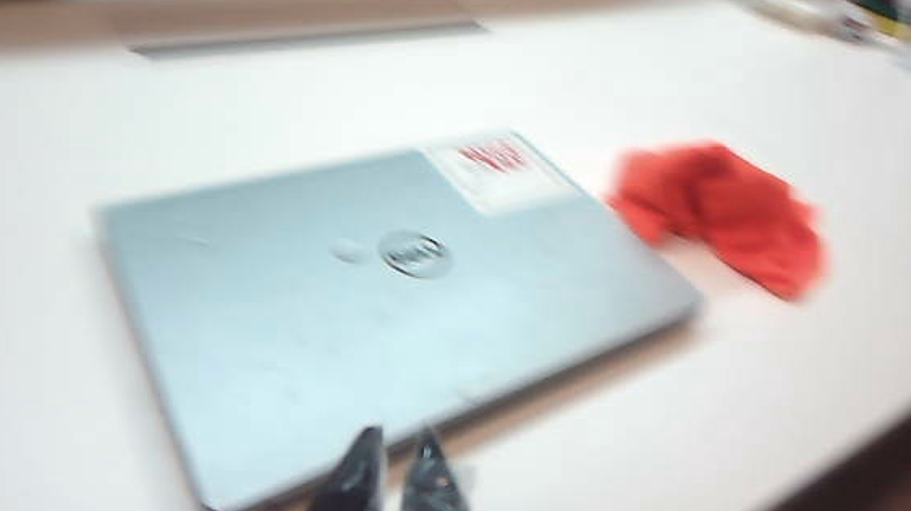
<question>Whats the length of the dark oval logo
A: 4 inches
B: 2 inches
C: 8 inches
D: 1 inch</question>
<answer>B</answer>
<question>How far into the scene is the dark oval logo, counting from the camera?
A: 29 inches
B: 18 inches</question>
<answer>B</answer>
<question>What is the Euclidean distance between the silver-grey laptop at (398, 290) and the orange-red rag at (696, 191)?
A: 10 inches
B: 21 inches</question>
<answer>A</answer>
